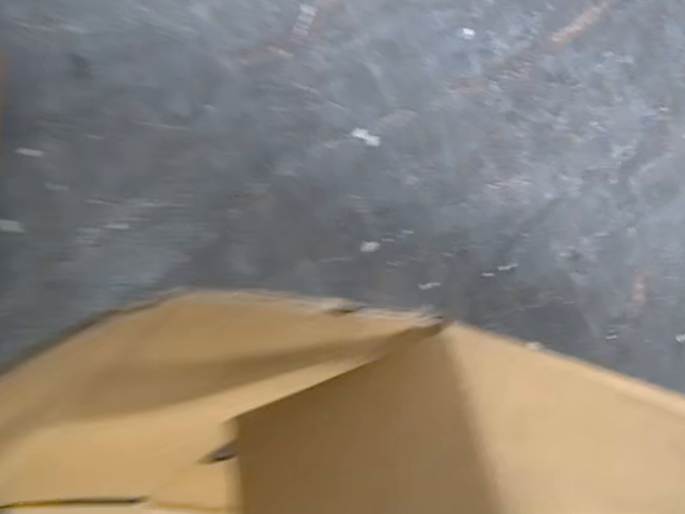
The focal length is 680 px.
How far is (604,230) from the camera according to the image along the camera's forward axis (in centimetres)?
44.5

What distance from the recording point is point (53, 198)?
263 millimetres

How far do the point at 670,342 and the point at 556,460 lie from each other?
15.43 inches

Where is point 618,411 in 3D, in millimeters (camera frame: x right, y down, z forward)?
(62, 32, 146)

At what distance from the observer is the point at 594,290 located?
1.398ft

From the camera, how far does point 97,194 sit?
0.272 metres

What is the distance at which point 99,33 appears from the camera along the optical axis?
0.935 feet

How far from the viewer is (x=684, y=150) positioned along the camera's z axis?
1.715 ft

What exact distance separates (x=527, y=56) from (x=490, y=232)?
0.121 metres

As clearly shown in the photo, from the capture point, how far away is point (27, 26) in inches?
10.67

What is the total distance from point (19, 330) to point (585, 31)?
401 millimetres

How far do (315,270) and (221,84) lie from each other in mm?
86

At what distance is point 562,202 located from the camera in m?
0.425

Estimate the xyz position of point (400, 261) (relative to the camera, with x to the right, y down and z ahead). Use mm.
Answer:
(31, 3, 345)

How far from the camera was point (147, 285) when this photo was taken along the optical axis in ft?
0.903

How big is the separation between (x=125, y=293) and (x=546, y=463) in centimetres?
19.1

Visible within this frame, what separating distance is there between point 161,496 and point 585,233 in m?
0.303

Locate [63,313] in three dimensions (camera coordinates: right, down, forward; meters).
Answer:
(-0.098, 0.020, 0.257)

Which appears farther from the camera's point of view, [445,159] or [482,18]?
[482,18]
